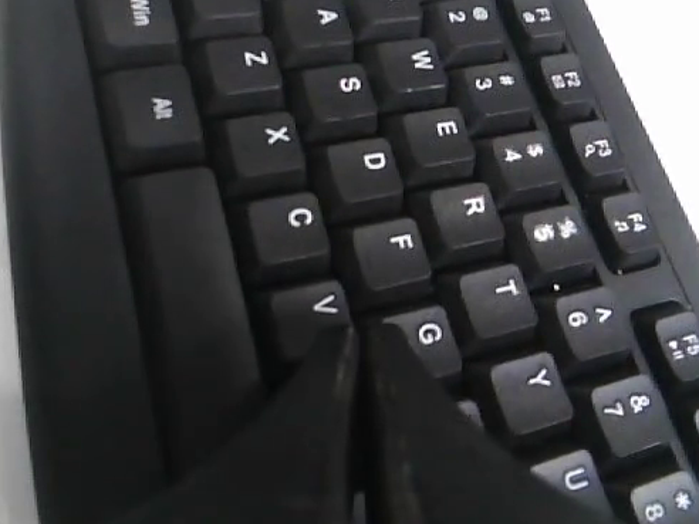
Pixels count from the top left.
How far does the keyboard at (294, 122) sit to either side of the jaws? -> Left 13 millimeters.
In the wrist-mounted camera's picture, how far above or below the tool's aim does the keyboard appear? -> Up 40 millimeters.
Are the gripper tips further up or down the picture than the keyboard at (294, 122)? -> Down.
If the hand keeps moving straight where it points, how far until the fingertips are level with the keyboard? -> Around 46 millimeters.
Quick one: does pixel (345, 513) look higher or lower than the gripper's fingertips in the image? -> Lower.
